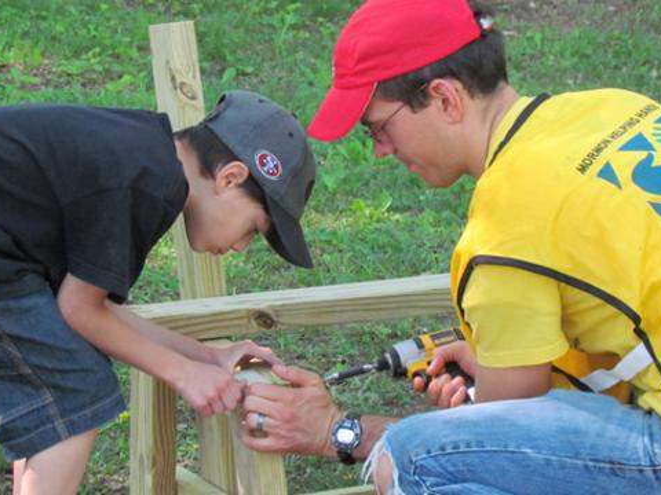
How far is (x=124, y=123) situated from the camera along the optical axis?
18.9ft

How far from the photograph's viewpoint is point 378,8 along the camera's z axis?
543 centimetres

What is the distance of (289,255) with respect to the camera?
239 inches

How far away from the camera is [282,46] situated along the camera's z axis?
47.8 ft

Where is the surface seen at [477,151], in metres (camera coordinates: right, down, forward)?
(0.28, -0.19, 5.36)

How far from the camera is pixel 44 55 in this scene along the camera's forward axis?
14102 mm

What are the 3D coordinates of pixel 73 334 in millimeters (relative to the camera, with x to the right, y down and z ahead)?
(-535, 182, 5764)

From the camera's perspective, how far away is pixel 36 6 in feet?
50.0

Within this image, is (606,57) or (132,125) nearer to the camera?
(132,125)

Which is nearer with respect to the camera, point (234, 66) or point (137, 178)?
point (137, 178)

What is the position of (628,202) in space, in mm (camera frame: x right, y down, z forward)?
(536, -80, 4960)

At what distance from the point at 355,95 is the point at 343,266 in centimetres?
479

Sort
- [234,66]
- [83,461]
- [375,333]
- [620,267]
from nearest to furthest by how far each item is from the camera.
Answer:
[620,267]
[83,461]
[375,333]
[234,66]

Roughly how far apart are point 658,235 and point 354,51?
0.76 meters

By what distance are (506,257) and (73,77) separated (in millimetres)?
8885

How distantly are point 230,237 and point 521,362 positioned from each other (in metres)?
1.13

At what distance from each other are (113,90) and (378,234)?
2.76 meters

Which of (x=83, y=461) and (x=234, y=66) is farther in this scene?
(x=234, y=66)

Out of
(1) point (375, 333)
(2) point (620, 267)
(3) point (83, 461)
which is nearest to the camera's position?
(2) point (620, 267)

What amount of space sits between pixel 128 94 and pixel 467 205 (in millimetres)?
2447

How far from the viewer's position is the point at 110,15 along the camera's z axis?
15193 millimetres

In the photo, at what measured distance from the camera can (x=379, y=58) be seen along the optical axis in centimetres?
530

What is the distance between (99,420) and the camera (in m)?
5.87
